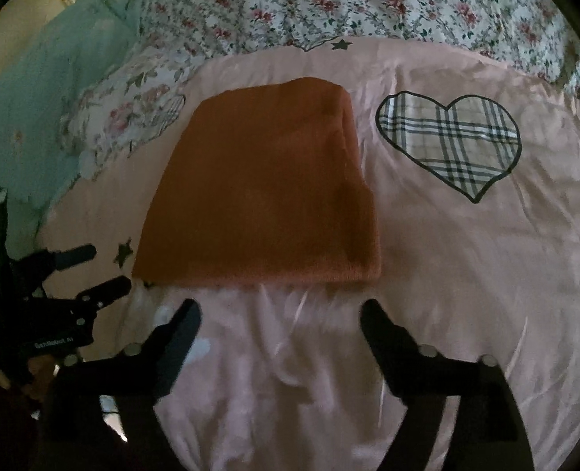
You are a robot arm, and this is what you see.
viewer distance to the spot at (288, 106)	0.264 meters
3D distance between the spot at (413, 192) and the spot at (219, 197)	0.184 meters
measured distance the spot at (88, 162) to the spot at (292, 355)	0.656 meters
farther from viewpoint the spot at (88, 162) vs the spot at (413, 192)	the spot at (88, 162)
